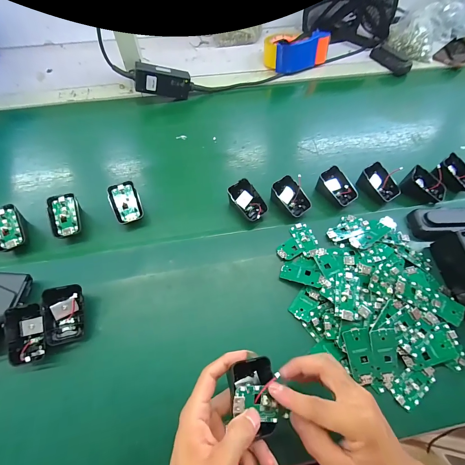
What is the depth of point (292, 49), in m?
0.629
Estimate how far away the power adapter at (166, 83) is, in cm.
57.2
